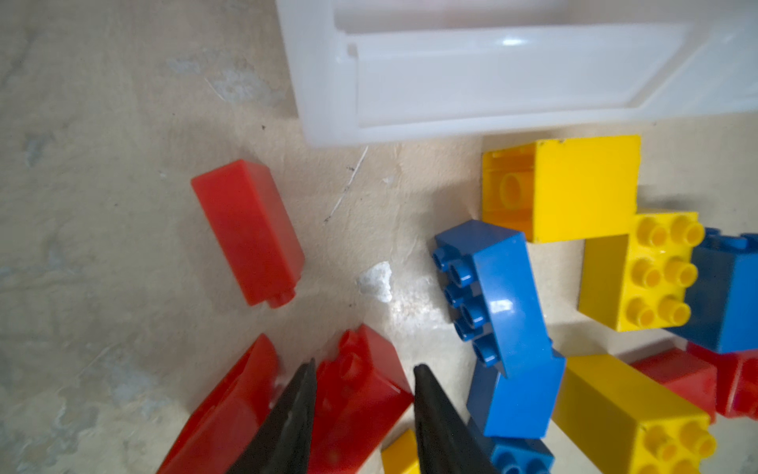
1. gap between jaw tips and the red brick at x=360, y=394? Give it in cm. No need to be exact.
1 centimetre
